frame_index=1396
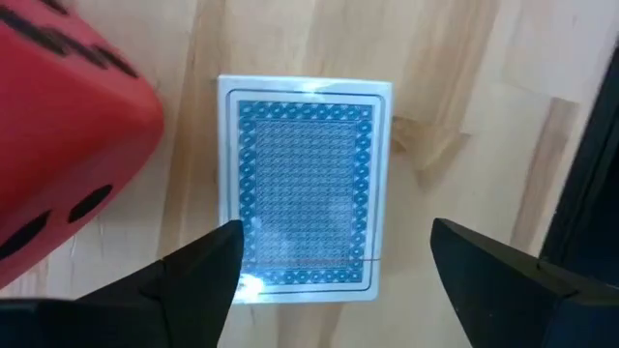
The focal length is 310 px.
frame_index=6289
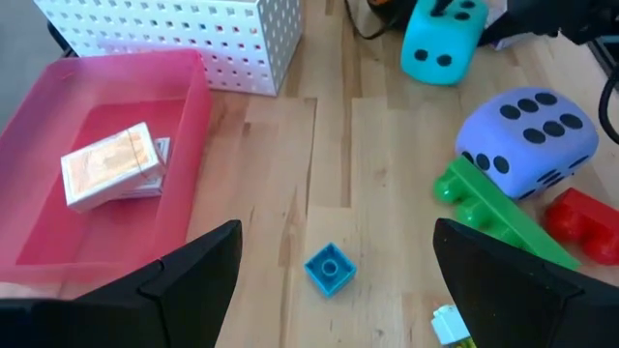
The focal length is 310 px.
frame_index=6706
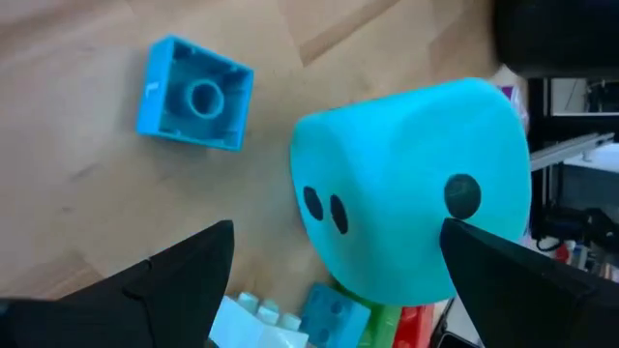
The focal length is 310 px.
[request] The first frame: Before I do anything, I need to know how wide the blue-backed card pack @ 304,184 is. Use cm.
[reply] 6.6
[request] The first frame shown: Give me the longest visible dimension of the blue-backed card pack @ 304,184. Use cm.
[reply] 9.2
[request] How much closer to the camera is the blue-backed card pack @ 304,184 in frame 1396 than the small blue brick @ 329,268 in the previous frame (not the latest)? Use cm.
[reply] 14.6
